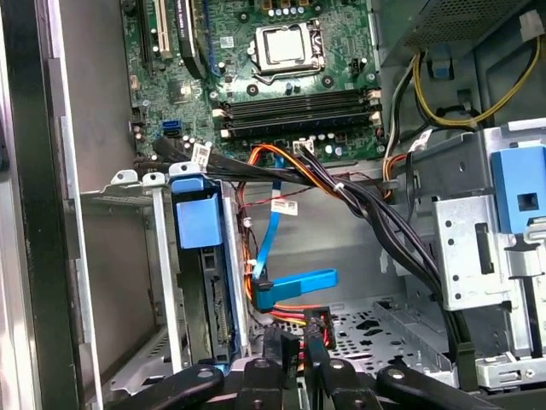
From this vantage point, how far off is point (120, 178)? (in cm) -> roughly 18.9 cm
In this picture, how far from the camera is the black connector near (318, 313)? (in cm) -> roughly 19.8 cm
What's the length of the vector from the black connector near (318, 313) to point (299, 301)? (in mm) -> roughly 150 mm
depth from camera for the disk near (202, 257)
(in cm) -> roughly 19.3 cm
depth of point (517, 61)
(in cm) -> roughly 28.8 cm
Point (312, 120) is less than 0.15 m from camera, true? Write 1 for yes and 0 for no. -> 0
